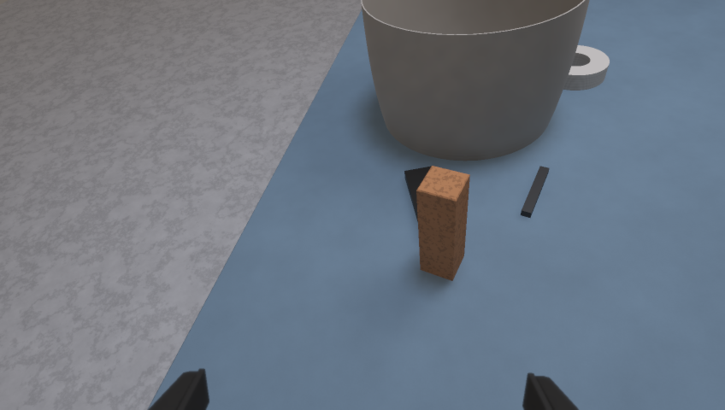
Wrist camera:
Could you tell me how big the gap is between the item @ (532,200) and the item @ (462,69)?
Approximately 1.3in.
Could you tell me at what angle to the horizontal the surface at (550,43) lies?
Approximately 89°.
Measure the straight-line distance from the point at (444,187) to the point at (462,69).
Approximately 4.9in.
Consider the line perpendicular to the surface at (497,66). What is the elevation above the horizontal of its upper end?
Approximately 1°.
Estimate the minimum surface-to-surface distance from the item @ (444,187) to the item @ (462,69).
Approximately 4.0in.
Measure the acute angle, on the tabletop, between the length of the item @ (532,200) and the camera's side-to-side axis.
Approximately 60°.
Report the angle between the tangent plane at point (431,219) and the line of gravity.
Approximately 0°.
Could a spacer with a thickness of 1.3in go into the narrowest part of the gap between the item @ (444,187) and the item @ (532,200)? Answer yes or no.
Yes.
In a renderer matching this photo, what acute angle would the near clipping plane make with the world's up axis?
Approximately 45°.
